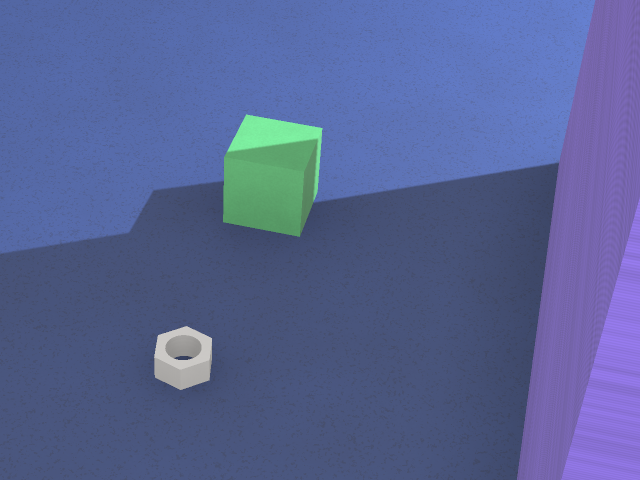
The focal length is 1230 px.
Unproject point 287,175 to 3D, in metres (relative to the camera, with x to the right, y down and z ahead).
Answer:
(-0.013, -0.025, 0.485)

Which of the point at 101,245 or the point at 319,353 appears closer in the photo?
the point at 319,353

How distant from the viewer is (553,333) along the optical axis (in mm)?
363

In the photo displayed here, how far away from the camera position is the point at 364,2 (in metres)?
0.665

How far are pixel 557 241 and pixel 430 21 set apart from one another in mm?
244

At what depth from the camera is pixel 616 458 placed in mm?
242

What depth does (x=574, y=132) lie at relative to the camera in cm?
46.8

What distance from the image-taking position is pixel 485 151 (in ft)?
1.836

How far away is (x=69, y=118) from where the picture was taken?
56.0 centimetres

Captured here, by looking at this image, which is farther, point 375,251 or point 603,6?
point 375,251

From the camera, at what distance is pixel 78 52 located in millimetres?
606

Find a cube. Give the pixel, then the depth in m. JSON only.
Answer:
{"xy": [271, 175], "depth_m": 0.487}

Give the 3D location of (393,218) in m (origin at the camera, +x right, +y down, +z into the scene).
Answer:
(0.031, -0.009, 0.516)

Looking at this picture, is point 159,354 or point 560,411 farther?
point 159,354

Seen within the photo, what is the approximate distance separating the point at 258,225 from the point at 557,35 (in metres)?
0.233

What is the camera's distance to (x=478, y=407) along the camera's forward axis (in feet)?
1.421

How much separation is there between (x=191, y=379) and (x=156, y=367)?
13mm

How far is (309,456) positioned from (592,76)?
160mm
